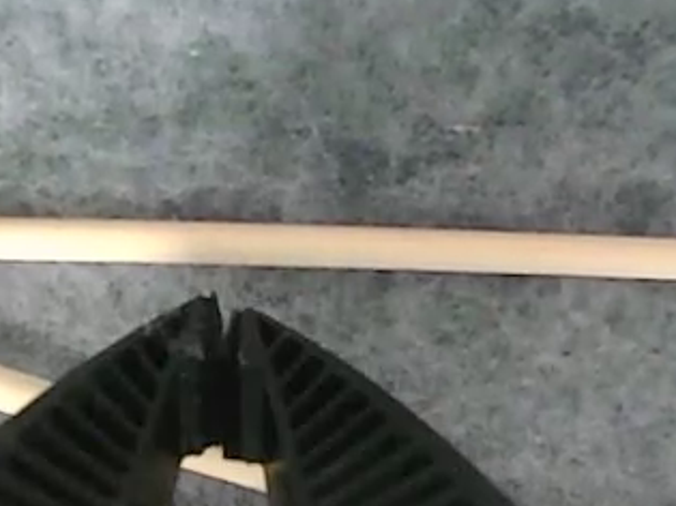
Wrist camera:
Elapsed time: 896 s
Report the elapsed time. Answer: 896 s
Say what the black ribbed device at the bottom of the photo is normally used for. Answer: It is normally used for grasping and holding objects.
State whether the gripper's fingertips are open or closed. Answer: Closed or nearly closed
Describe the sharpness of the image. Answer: Soft and slightly blurry
Find the depth of the spot at (301, 245). (Unit: cm) Round it. Answer: 13 cm
